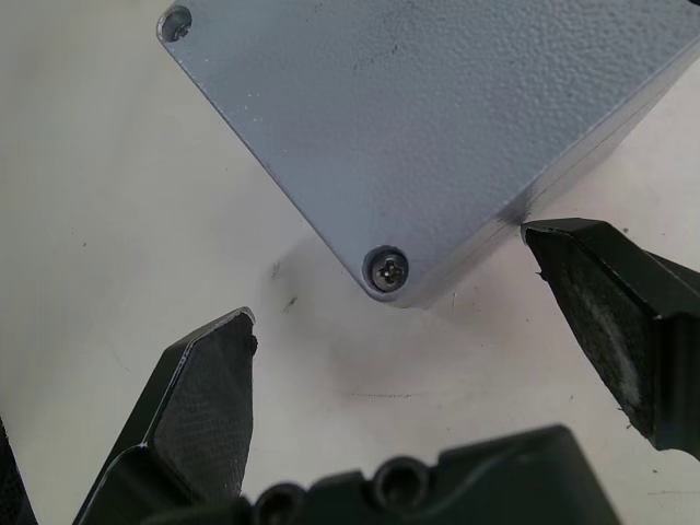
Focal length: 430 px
Where along the depth axis is the spot at pixel (236, 442), counting from the camera? -> 8.4 centimetres
how far away is the spot at pixel (154, 432) from the camera in this shot -> 6.5 centimetres
How long would a straight line from the spot at pixel (281, 112) to the spot at pixel (154, 432) be? -> 6.1 centimetres
